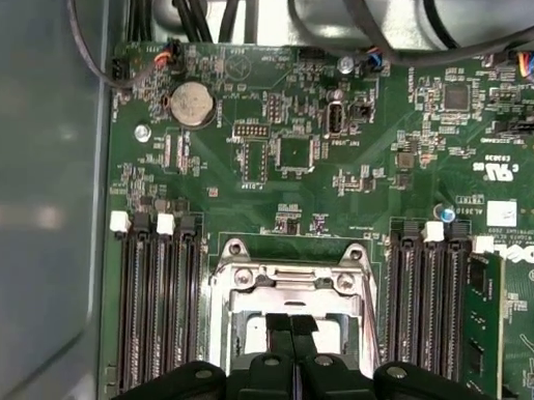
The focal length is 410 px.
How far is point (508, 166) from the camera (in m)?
0.188
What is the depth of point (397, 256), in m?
0.183
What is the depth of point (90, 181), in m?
0.185
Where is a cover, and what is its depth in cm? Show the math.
Pixel: (290, 279)
Endpoints: (210, 304), (376, 310)
Size in the image = √((376 - 210)² + (310 - 304)²) = 166 px
Physical size ≈ 7.6 cm
Depth = focal length × physical size / size in the image = 410 × 7.6 / 166 = 18.8 cm
